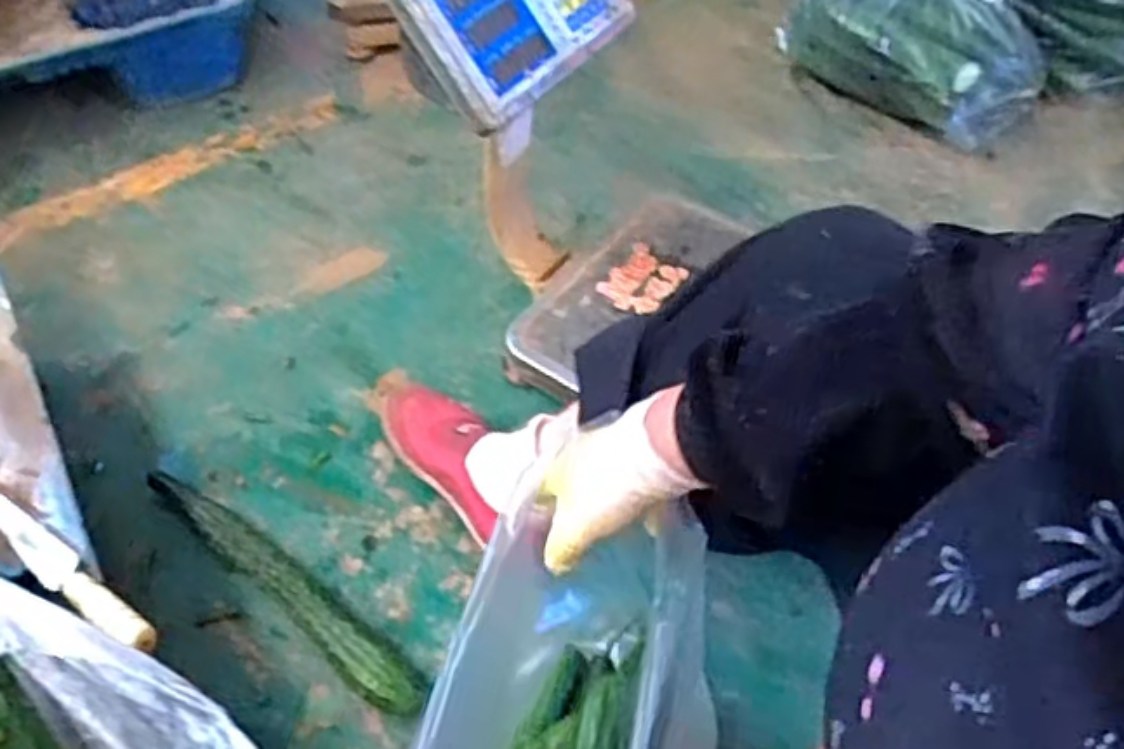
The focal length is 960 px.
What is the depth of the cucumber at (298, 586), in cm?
85.5
